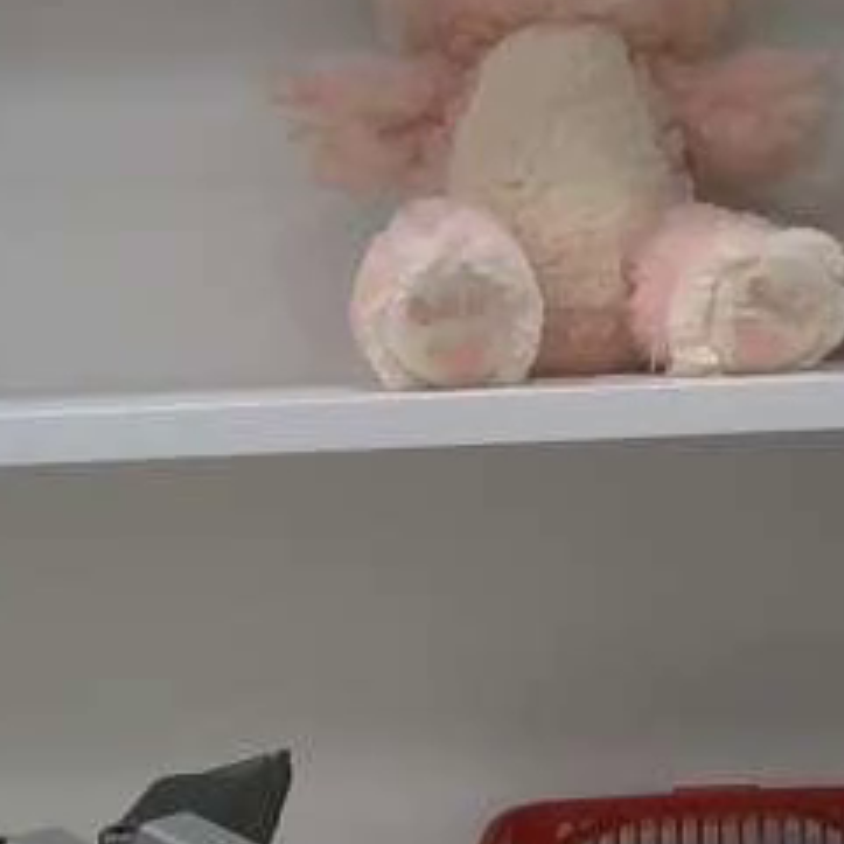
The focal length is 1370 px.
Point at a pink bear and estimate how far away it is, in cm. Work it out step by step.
Pixel: (562, 106)
Opposite edges: (296, 127), (824, 63)
Apparent size = sqrt((824 - 296)^2 + (127 - 63)^2) = 532 px
Physical size: about 23.3 cm
Distance = focal length * physical size / apparent size = 1370 * 23.3 / 532 = 60.0 cm
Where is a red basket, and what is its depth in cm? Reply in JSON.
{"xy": [716, 842], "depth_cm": 73.0}
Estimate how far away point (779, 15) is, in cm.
69.4
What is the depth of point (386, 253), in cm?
51.1
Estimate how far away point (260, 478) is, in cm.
71.7
